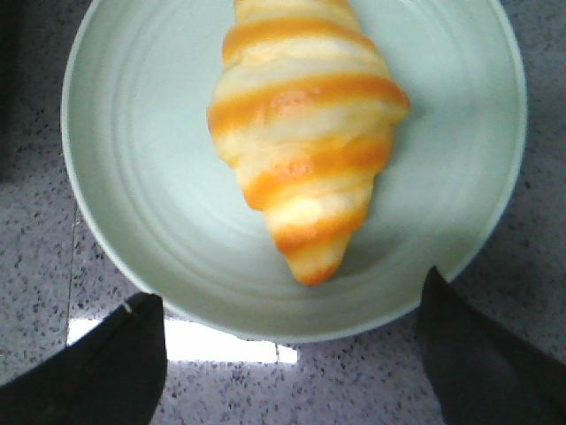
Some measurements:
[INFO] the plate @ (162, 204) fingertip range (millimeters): 112
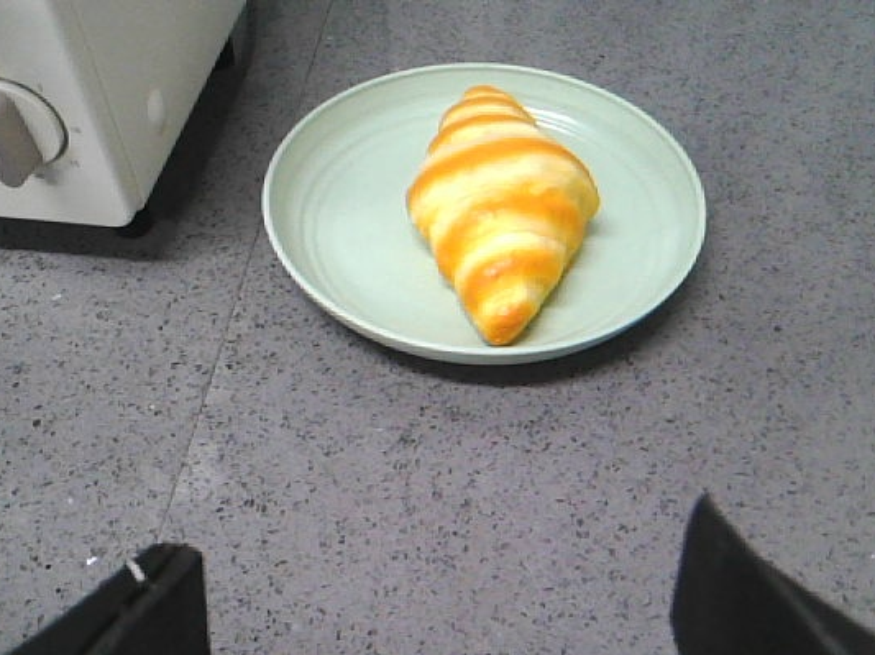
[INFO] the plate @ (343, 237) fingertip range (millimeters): 281
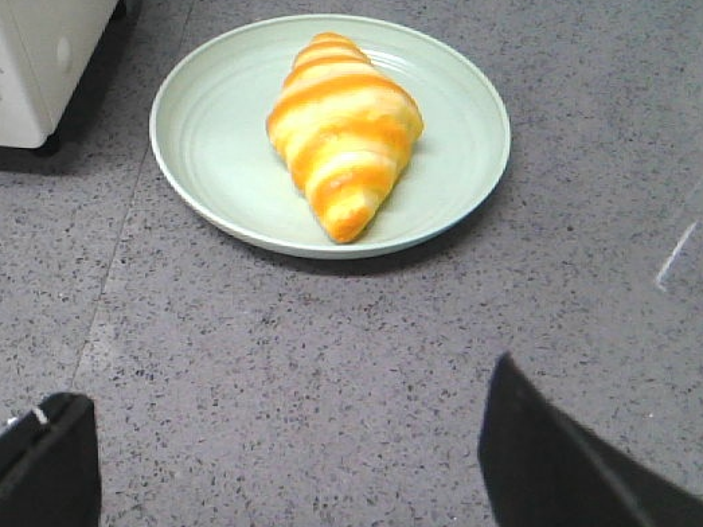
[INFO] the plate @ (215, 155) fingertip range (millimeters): 281
